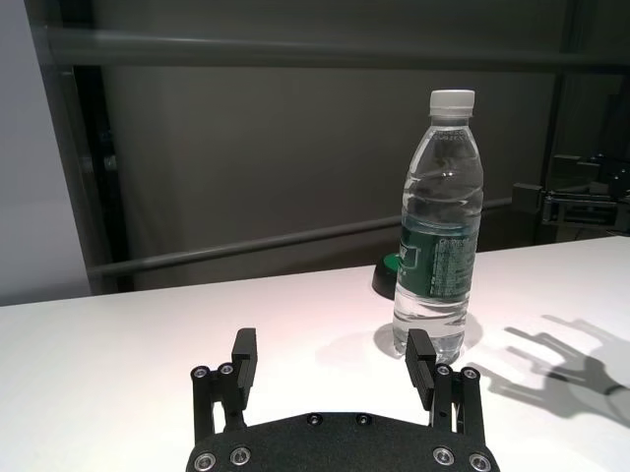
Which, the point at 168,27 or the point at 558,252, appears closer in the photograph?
the point at 558,252

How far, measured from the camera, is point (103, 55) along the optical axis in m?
0.55

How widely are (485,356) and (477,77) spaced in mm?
968

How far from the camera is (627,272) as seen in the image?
49.7cm

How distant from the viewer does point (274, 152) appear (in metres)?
0.89

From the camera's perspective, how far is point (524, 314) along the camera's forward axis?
0.40 metres

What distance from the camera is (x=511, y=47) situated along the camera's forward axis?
1.09m

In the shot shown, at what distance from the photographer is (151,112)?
2.511 ft

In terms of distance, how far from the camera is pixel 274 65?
652 millimetres

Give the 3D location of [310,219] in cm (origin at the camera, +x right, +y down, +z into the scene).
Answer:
(-0.3, -4.0, 98.3)

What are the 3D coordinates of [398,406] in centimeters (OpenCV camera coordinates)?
(6.3, 12.6, 28.2)

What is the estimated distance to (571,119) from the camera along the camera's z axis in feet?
4.20

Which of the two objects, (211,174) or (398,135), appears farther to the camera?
(398,135)

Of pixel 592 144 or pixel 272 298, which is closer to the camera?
pixel 272 298

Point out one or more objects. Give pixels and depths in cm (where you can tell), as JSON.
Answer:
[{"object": "bottle", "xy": [439, 231], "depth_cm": 28.2}, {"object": "button", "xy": [392, 271]}, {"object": "tabletop", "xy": [117, 363], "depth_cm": 33.5}]

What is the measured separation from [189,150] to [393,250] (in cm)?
62.8

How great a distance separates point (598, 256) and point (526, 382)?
35.9cm

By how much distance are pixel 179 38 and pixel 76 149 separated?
22.9 centimetres
